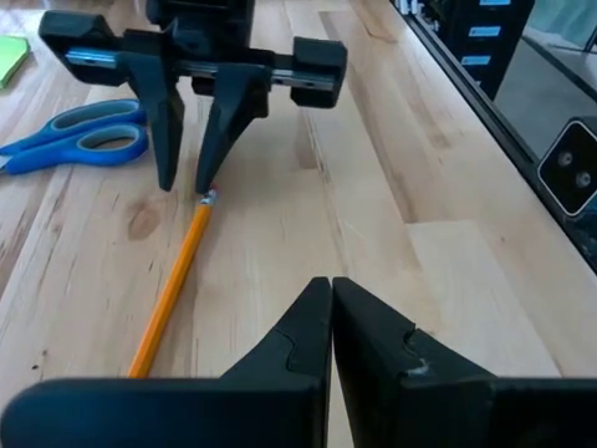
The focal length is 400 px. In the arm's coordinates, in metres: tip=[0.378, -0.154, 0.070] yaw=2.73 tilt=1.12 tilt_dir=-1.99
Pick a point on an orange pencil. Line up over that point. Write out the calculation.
Orange pencil: at (156, 327)
Spot straight below the gripper: (321, 411)
Error right in the image ≈ -0.078 m
Error up in the image ≈ 0.036 m
Image right, in the arm's axes = (cos(yaw), sin(yaw)) = (cos(2.73), sin(2.73)) = (-0.916, 0.400)
Image up, in the arm's axes = (-sin(yaw), cos(yaw)) = (-0.400, -0.916)
Move = error right * image right + error up * image up = -0.078 * (-0.916, 0.400) + 0.036 * (-0.400, -0.916) = (0.057, -0.064) m
Target = tip + move = (0.378, -0.154) + (0.057, -0.064) = (0.435, -0.218) m
Length of the move = sqrt(0.057^2 + (-0.064)^2) = 0.086 m
Lined up before moving (within 0.02 m)? 0.086 >= 0.02, so no
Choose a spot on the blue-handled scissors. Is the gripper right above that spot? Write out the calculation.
Blue-handled scissors: at (97, 123)
Spot straight below the gripper: (321, 411)
Error right in the image ≈ -0.156 m
Error up in the image ≈ 0.190 m
Image right, in the arm's axes = (cos(yaw), sin(yaw)) = (cos(2.73), sin(2.73)) = (-0.916, 0.400)
Image up, in the arm's axes = (-sin(yaw), cos(yaw)) = (-0.400, -0.916)
Move = error right * image right + error up * image up = -0.156 * (-0.916, 0.400) + 0.190 * (-0.400, -0.916) = (0.067, -0.236) m
Target = tip + move = (0.378, -0.154) + (0.067, -0.236) = (0.445, -0.390) m
Length of the move = sqrt(0.067^2 + (-0.236)^2) = 0.245 m
Lined up (within 0.02 m)? 0.245 >= 0.02, so no
